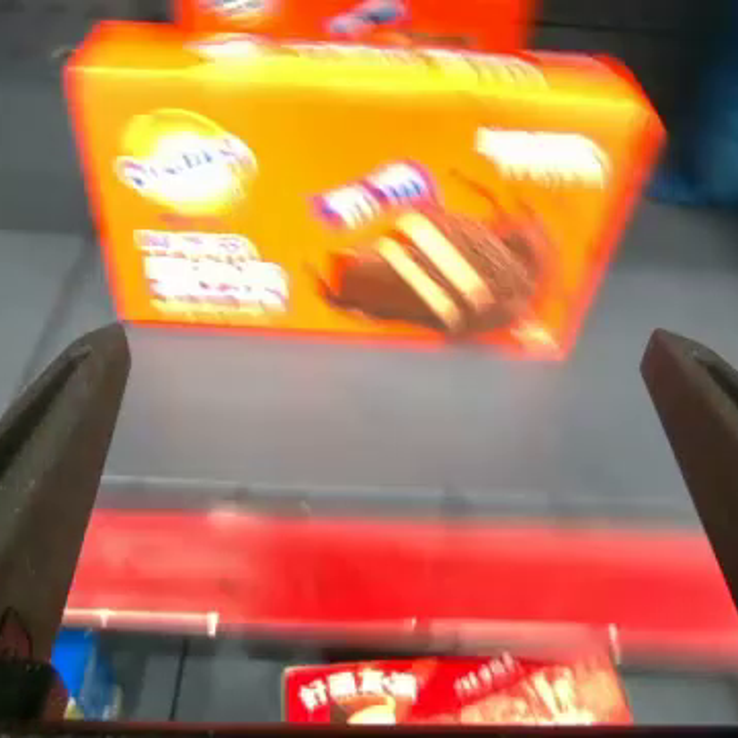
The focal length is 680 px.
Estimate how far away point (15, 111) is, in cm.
36.8
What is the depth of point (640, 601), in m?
0.22
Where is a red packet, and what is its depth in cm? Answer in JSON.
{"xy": [462, 689], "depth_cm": 46.6}
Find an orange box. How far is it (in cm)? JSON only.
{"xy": [353, 191], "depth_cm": 21.2}
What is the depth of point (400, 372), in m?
0.25
